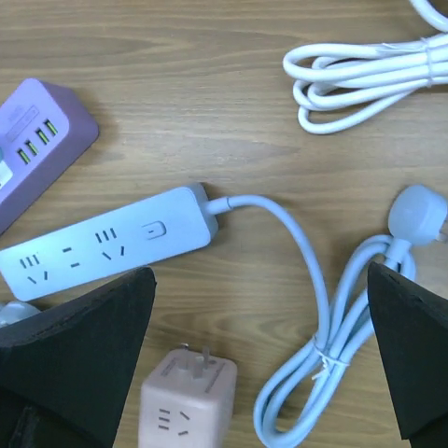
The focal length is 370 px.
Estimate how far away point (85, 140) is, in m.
0.272
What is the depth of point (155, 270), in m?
0.292
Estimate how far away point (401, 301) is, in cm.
10.8
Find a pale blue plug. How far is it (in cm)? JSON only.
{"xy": [418, 210], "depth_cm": 22.2}
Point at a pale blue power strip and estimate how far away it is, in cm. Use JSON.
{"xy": [103, 241], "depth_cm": 26.2}
